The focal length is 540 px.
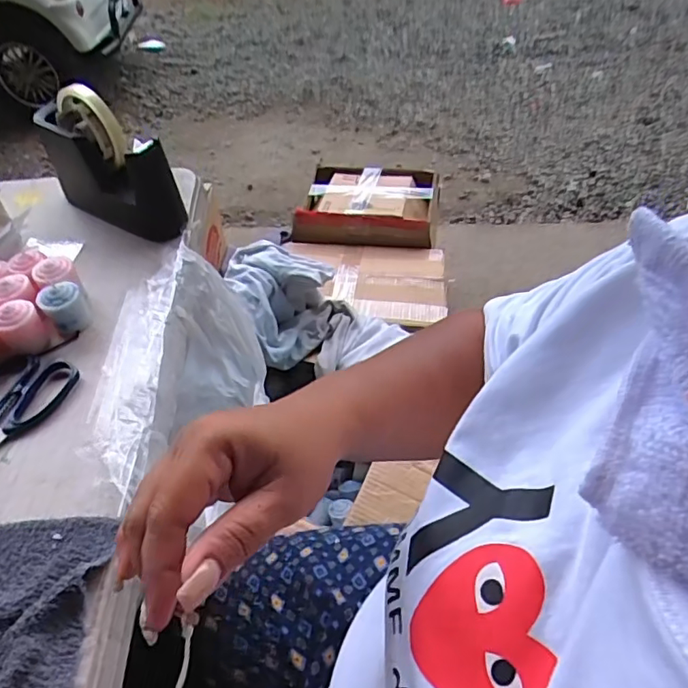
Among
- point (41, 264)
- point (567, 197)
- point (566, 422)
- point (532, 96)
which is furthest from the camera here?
point (532, 96)

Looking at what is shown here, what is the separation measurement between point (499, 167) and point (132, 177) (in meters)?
1.78

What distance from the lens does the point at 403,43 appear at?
2604mm

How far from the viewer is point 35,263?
1.744ft

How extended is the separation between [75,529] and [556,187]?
6.531ft

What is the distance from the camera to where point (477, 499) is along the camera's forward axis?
0.25 metres

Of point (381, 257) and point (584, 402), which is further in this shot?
point (381, 257)

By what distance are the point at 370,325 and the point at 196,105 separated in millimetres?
2199

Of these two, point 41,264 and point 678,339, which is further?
point 41,264

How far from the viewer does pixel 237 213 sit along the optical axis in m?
1.99

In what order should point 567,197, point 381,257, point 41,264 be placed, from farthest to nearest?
point 567,197, point 381,257, point 41,264

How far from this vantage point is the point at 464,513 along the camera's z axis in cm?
25.5

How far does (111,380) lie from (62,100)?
1.088 ft

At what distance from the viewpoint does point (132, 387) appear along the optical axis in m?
0.47

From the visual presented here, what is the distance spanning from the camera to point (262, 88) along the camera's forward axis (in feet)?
8.78

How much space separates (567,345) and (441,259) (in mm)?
1053

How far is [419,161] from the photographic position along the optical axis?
2198 mm

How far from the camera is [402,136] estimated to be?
2167mm

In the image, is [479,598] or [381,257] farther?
[381,257]

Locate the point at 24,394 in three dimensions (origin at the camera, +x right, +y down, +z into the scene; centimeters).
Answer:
(-27.5, 4.4, 46.0)

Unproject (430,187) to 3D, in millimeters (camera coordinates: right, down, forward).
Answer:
(223, -405, 1422)

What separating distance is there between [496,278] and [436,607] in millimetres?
1565

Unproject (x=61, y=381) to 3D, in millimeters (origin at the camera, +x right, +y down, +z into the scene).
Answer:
(-248, 33, 471)
